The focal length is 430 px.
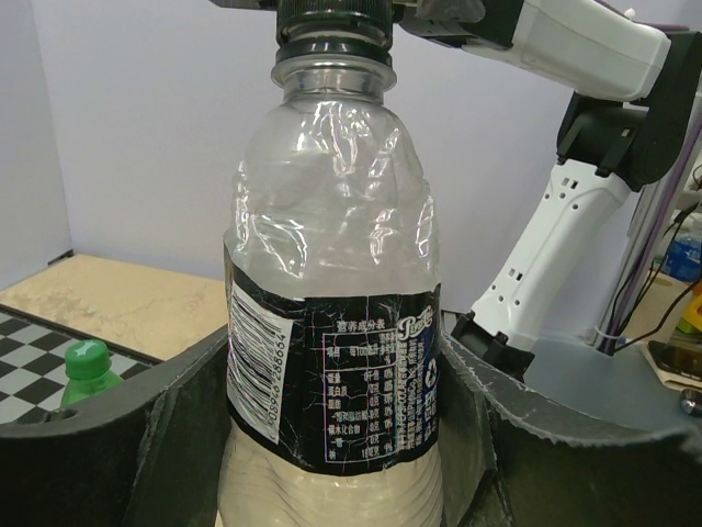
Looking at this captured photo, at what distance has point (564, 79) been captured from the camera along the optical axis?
346 millimetres

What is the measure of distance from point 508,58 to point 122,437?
1.093 feet

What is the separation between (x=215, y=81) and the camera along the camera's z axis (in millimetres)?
699

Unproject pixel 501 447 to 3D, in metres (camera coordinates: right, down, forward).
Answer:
(0.024, 0.031, 0.072)

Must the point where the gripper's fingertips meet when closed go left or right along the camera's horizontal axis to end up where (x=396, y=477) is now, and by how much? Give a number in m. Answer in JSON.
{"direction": "right", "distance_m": 0.017}

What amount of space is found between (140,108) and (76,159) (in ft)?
0.582

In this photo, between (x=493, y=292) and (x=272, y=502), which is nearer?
(x=272, y=502)

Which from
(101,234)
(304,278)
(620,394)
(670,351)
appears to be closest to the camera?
(304,278)

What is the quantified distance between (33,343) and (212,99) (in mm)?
449

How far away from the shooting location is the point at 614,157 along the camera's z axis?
0.385 m

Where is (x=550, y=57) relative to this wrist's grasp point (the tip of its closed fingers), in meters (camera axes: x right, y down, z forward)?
(0.150, -0.179, 0.165)

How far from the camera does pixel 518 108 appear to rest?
63.9 centimetres

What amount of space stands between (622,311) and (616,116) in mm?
435

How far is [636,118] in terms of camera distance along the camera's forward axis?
1.226ft

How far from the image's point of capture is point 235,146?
0.735m

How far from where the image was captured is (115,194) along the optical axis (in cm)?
80.6

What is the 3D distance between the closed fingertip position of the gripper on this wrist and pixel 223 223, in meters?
0.696

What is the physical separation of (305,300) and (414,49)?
2.105 ft

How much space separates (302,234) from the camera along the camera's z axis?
0.090 metres

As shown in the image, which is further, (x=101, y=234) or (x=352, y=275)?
(x=101, y=234)

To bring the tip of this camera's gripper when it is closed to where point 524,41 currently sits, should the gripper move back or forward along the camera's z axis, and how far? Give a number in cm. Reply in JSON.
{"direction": "forward", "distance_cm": 14.3}

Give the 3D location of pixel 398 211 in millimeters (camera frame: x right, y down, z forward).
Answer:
(9, -13, 97)

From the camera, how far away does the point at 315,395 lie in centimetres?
9.2

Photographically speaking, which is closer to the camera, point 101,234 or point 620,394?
point 620,394

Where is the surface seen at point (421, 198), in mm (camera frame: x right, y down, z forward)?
(15, -16, 102)

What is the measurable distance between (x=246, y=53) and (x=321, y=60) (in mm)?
669

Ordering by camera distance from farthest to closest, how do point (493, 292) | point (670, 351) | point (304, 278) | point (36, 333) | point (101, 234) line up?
point (101, 234) > point (670, 351) > point (36, 333) > point (493, 292) > point (304, 278)
